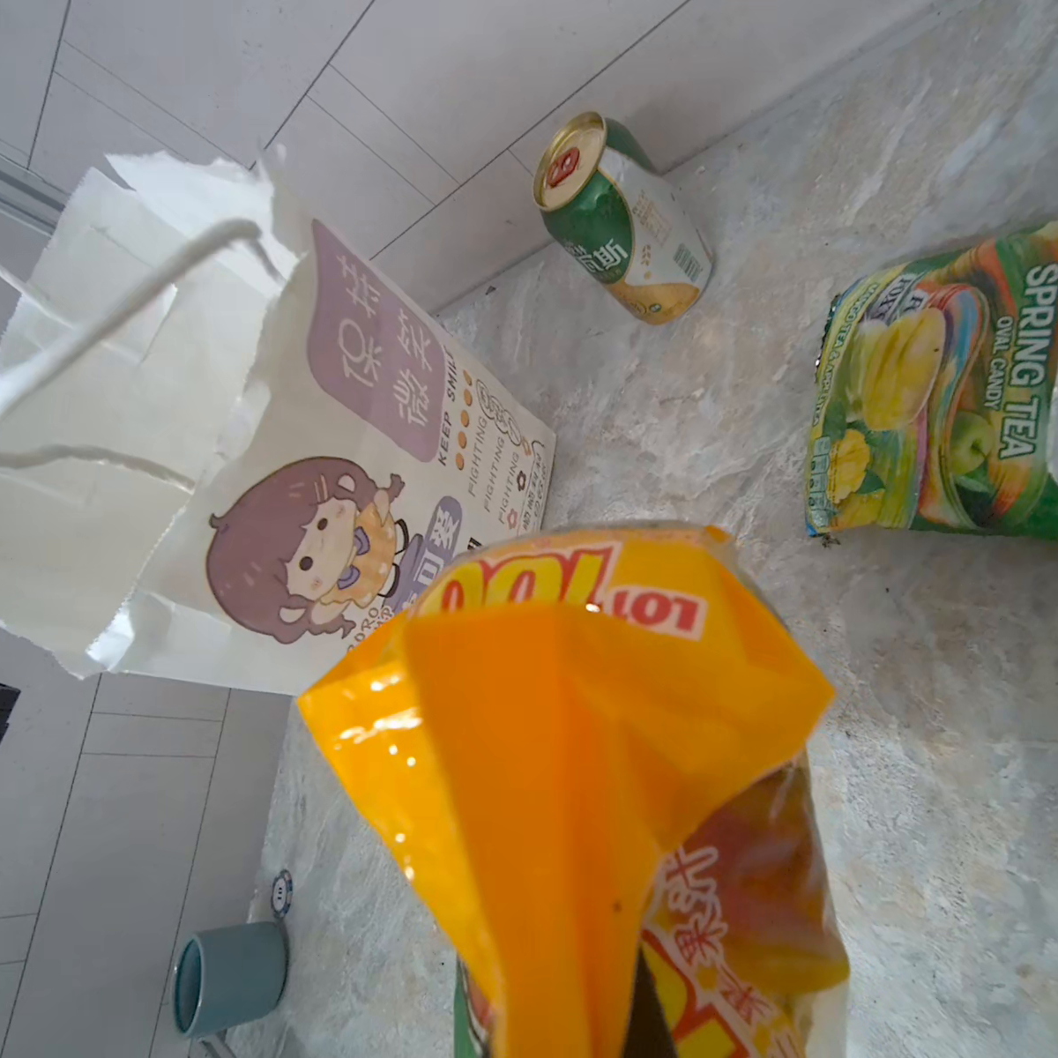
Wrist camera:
Operator: Can you tell whether the green-and-gold can located at (617, 218) is broader than 5cm?
[1] No
[2] Yes
Robot: 2
Operator: In this picture, how far from the camera is the green-and-gold can located at (617, 218)?
[1] 33.1cm
[2] 62.0cm
Robot: 1
